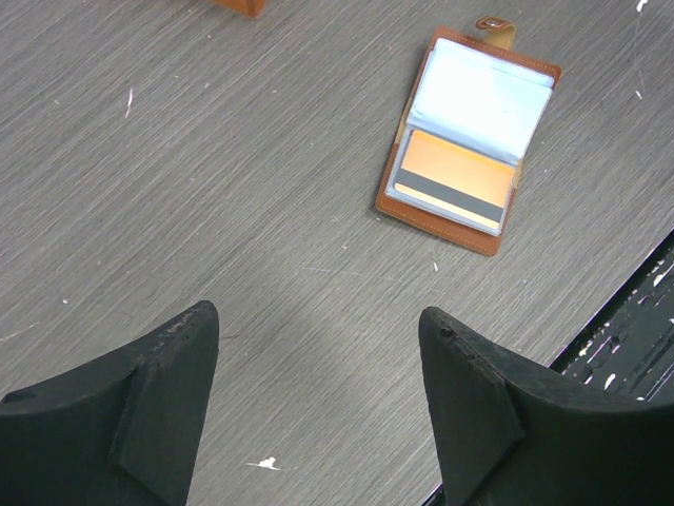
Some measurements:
Question: What depth would a depth sensor at the camera report for the surface at (43, 325)?
Answer: 0.321 metres.

Question: Between the surface at (571, 127) and the surface at (606, 28), how far is it?
Answer: 0.098 metres.

Question: What distance separates the surface at (548, 190) from the camera?
Answer: 0.370 metres.

Question: Straight-line distance, the surface at (31, 477) to the surface at (548, 190)?
Answer: 0.385 metres.

Question: Give me the range from the camera to the surface at (606, 28).
Answer: 0.396 metres.

